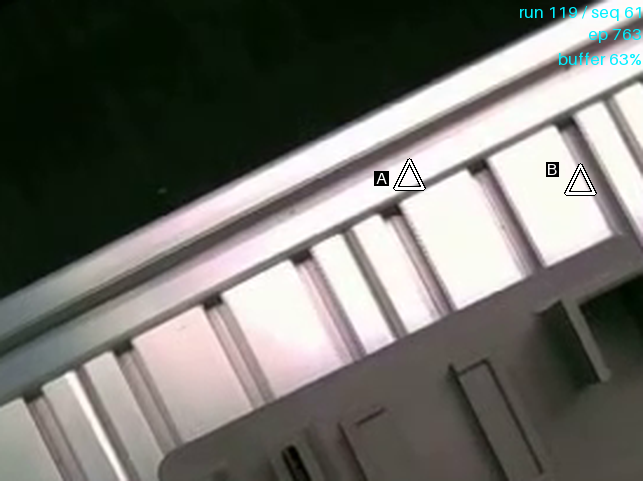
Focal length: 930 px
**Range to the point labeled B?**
Approximately 38 cm.

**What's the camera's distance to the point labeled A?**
38 cm or so.

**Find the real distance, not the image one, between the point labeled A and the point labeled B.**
They're about 7 cm apart.

